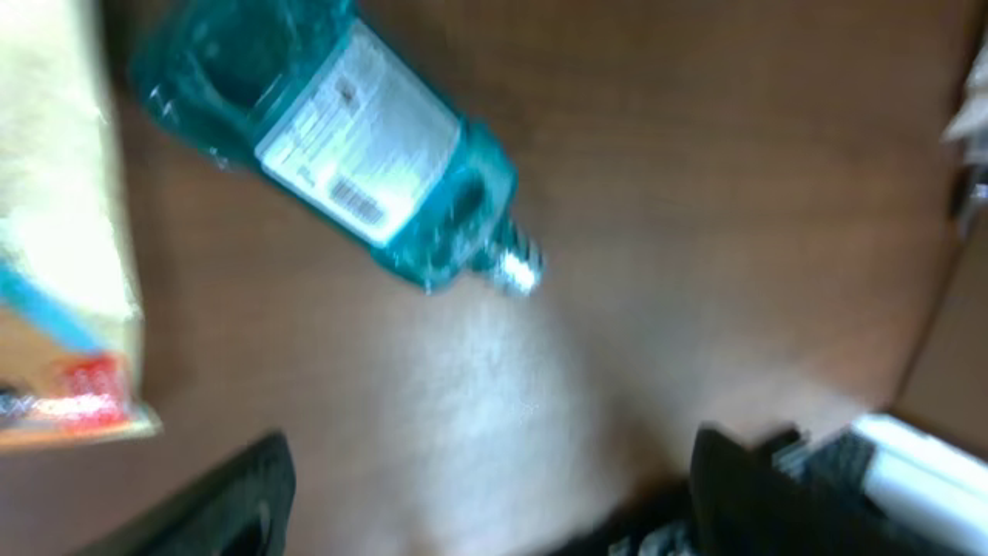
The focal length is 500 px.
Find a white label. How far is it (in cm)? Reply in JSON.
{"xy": [358, 145], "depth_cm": 18.7}
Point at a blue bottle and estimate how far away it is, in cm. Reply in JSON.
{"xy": [269, 77], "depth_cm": 16.6}
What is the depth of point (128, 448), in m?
0.21
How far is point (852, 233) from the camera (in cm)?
51.1
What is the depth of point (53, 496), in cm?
20.2
